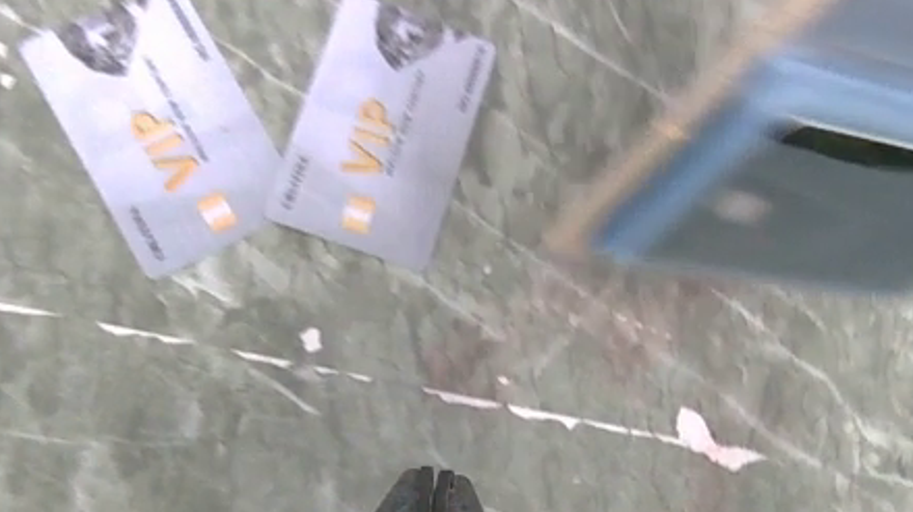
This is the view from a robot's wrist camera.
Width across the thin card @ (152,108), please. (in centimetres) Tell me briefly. Width-wise, the thin card @ (152,108) comes in at 5.3 centimetres.
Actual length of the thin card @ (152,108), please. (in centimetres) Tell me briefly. Based on the photo, the length of the thin card @ (152,108) is estimated at 8.4 centimetres.
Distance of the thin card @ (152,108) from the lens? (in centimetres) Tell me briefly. Along the camera's viewing axis, the thin card @ (152,108) is 27.8 centimetres out.
